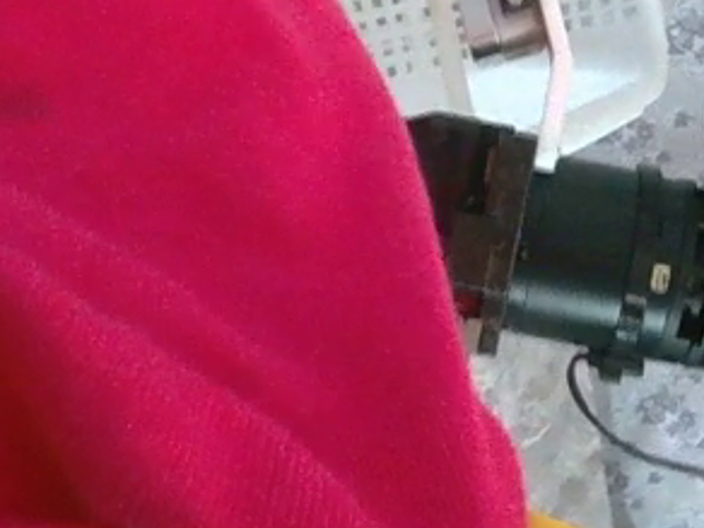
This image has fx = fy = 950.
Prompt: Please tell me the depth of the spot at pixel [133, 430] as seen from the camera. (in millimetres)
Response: 73

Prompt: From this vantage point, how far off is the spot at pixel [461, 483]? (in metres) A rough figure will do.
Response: 0.08

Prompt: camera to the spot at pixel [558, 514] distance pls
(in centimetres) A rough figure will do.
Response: 66

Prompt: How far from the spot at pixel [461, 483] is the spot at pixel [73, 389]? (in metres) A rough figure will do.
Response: 0.03

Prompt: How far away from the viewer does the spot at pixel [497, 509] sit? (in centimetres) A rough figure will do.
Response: 8

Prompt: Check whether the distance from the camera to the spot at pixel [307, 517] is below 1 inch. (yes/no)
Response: no

